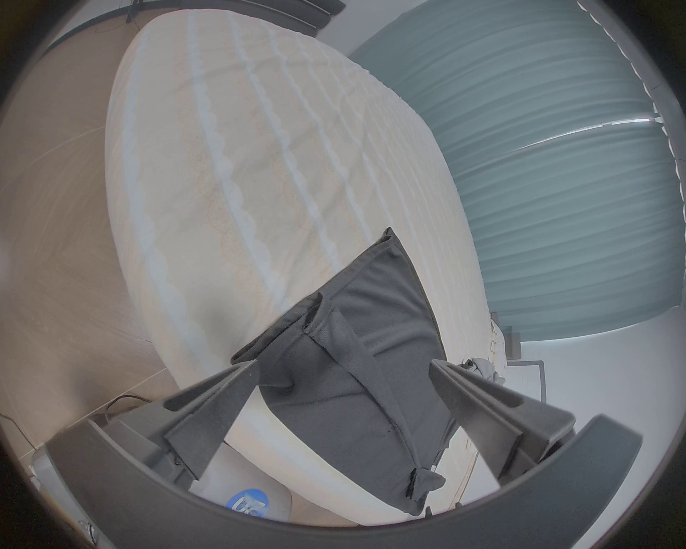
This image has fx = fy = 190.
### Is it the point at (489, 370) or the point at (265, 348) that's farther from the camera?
point at (489, 370)

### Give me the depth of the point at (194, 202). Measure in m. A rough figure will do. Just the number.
0.11

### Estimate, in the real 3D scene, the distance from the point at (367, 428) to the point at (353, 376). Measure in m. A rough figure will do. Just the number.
0.08

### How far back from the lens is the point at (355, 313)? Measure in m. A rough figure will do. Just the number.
0.21

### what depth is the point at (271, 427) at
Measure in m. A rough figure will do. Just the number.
0.13

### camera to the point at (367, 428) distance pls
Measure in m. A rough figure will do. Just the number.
0.18

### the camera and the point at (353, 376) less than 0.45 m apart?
Yes

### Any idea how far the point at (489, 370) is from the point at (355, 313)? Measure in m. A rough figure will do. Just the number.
0.73

